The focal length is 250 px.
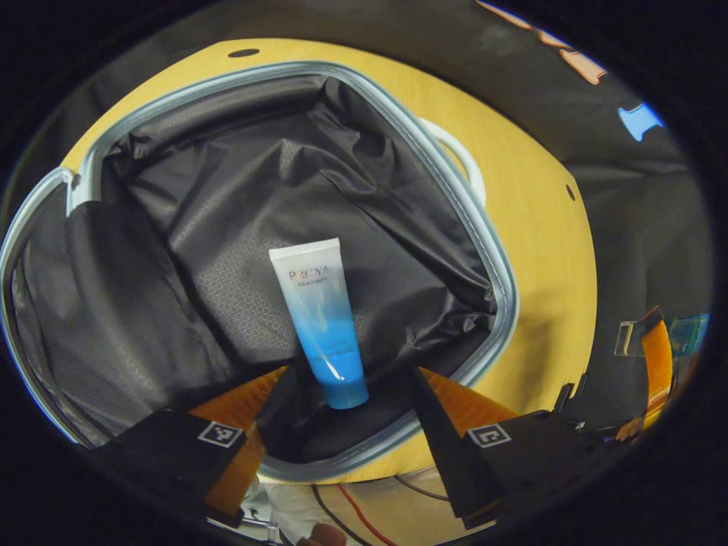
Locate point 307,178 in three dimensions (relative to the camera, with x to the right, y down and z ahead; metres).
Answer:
(-0.043, -0.084, 0.173)

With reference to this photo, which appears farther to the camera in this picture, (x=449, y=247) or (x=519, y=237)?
(x=519, y=237)

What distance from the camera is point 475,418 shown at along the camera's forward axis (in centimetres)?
7.8

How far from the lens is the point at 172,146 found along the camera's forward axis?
122 mm

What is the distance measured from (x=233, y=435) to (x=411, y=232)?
0.613ft

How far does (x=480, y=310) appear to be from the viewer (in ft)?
0.59

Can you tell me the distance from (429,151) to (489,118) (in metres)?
0.39

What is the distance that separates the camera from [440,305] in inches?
7.77

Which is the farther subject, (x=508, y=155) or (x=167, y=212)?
(x=508, y=155)

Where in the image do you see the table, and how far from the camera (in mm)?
(543, 250), 332 mm

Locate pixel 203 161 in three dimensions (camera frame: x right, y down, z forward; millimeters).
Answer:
(-124, -101, 140)

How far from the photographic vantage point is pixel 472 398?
3.85 inches

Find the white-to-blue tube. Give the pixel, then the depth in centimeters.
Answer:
(320, 322), 13.6 centimeters

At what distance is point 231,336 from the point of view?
0.14 meters

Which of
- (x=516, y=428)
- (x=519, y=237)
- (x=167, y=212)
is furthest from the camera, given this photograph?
(x=519, y=237)

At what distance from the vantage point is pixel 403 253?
0.655 ft

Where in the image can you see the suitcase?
(95,151)

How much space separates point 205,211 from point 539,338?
46.6 centimetres

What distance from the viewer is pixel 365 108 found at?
0.16 metres

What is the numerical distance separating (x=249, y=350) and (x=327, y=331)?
62 millimetres
